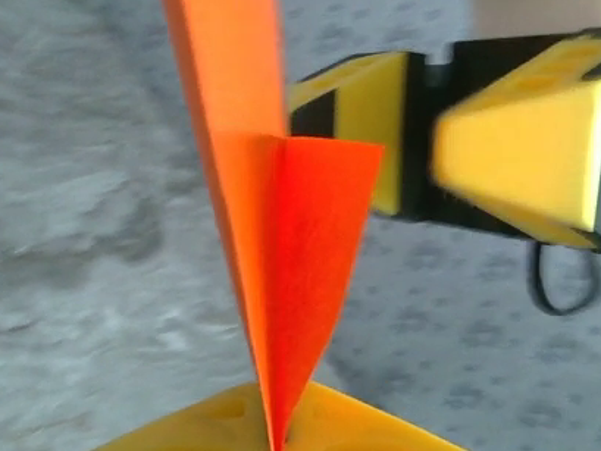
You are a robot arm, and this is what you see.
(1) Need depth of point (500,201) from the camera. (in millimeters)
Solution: About 135mm from the camera.
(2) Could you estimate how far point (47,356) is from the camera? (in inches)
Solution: The camera is 16.2in from point (47,356).
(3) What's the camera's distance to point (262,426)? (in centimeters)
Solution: Roughly 7.4cm.
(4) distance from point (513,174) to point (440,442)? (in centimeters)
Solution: Approximately 7.9cm.
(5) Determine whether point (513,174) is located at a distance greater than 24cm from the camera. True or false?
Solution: false
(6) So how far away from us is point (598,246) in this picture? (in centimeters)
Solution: 15.1cm from the camera.
